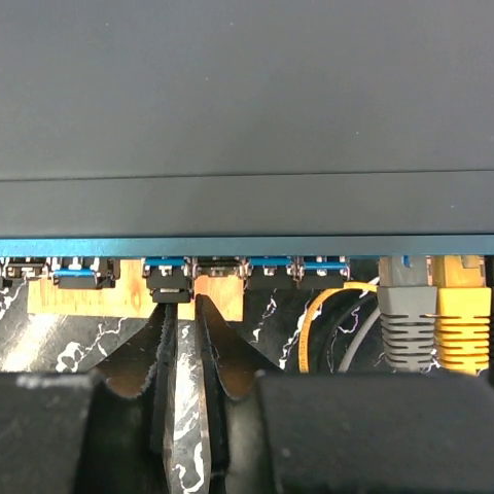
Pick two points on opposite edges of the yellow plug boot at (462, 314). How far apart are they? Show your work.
Real size ≈ 1.3 cm
Edges: (438, 315), (489, 313)
Size in the image = √((489 - 438)² + (315 - 313)²) = 51 px
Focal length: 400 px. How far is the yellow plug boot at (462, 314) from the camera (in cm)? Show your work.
Distance = focal length · real size / size in the image = 400 · 1.3 / 51 = 10.2 cm
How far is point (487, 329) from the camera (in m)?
0.107
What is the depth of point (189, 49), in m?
0.108
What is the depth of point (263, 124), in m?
0.104
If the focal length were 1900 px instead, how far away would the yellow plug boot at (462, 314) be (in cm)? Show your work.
Distance = focal length · real size / size in the image = 1900 · 1.3 / 51 = 48.4 cm
